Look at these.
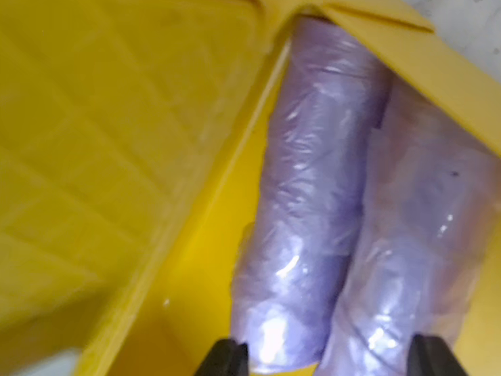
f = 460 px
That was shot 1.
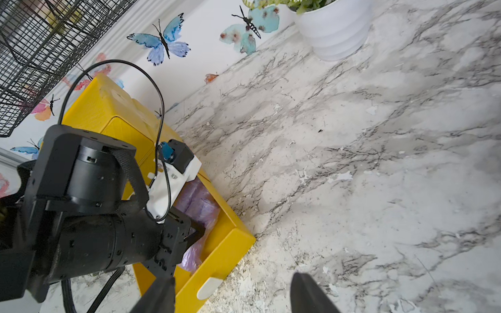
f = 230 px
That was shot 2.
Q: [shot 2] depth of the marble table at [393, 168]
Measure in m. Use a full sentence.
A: The camera is separated from the marble table at [393, 168] by 0.320 metres.
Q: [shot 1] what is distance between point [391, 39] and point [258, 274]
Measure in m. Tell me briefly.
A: From point [391, 39] to point [258, 274] it is 0.077 metres.
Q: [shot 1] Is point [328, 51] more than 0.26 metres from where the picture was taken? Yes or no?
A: No
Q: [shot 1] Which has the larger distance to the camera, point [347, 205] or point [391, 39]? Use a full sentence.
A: Out of point [347, 205] and point [391, 39], the one further from the camera is point [347, 205].
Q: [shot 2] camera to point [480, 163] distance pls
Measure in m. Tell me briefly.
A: The photo places point [480, 163] at a depth of 0.283 metres.
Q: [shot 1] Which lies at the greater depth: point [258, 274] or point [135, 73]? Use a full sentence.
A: Between point [258, 274] and point [135, 73], the object deeper in the scene is point [258, 274].
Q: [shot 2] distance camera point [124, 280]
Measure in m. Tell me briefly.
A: The camera sees point [124, 280] at a depth of 0.452 metres.
